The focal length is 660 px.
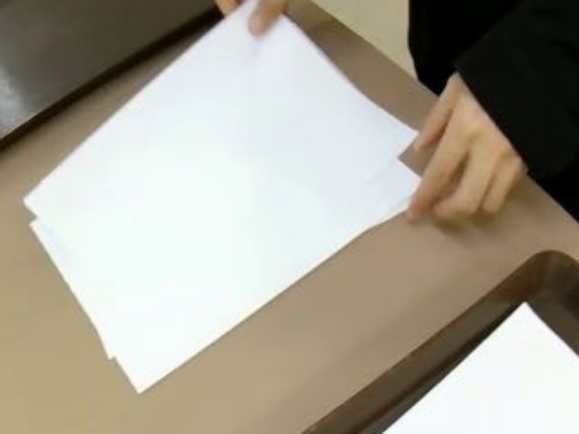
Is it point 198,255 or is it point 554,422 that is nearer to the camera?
point 554,422

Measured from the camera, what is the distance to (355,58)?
0.645 metres

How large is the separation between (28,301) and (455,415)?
366 millimetres

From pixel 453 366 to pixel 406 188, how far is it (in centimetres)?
16.2

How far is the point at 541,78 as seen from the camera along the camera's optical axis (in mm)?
453

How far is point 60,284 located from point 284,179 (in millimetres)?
216

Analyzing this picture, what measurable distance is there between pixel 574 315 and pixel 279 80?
13.73 inches

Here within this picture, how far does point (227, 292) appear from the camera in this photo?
1.711 feet

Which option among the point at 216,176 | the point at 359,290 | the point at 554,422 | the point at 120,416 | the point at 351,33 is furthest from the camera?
the point at 351,33

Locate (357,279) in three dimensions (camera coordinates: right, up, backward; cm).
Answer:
(5.4, -4.8, -51.6)

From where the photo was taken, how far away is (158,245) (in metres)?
0.552

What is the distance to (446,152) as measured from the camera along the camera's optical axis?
1.598 ft

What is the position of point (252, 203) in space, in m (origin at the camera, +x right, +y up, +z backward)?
(-0.031, 0.012, -0.564)

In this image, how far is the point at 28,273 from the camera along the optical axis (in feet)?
1.804

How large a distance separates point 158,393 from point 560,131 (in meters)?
0.363

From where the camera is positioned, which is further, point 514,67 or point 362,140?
point 362,140

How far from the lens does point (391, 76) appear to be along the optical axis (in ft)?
2.058

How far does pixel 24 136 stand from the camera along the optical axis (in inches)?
25.31

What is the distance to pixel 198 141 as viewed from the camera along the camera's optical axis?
0.608 metres

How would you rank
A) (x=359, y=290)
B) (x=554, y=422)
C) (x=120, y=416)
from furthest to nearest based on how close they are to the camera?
(x=359, y=290)
(x=120, y=416)
(x=554, y=422)

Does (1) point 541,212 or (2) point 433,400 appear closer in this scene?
(2) point 433,400

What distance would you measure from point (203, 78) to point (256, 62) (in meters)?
0.056

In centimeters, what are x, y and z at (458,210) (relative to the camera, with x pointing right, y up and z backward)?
(13.2, 0.7, -50.1)
